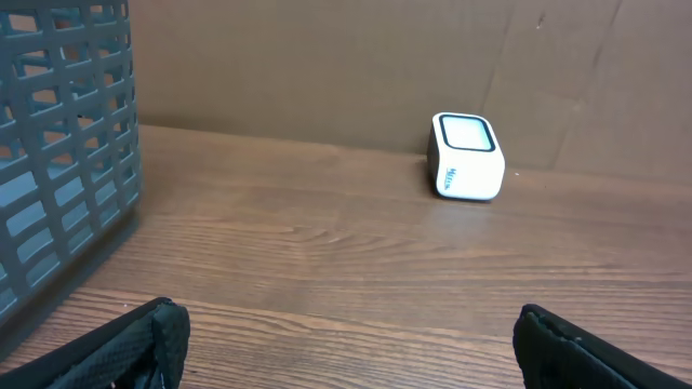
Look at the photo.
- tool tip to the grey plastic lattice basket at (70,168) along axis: 17 cm
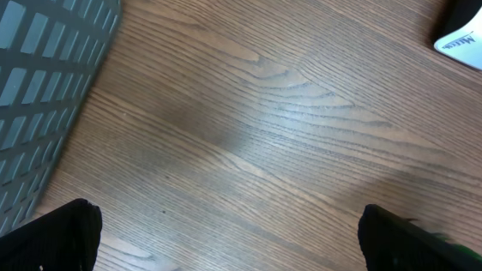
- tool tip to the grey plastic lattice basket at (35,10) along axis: 11 cm
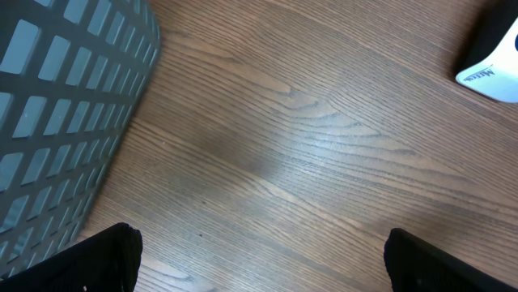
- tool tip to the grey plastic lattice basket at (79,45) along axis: 11 cm
